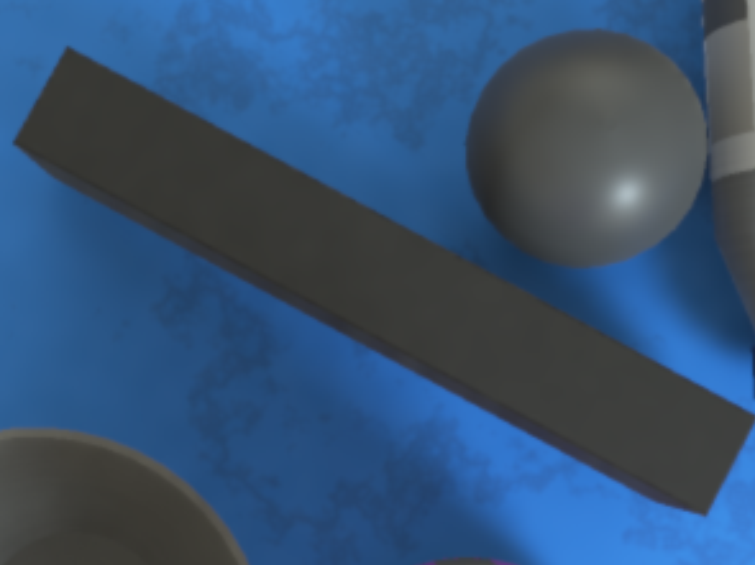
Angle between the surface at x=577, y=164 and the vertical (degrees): 67 degrees
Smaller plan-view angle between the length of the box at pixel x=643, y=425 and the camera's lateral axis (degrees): 28 degrees
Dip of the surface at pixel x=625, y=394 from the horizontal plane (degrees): 0 degrees
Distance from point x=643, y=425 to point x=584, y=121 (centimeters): 6.9 cm
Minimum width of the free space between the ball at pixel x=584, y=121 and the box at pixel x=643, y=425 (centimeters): 1.1 cm
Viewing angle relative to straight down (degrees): 6 degrees
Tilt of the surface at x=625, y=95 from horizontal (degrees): 16 degrees
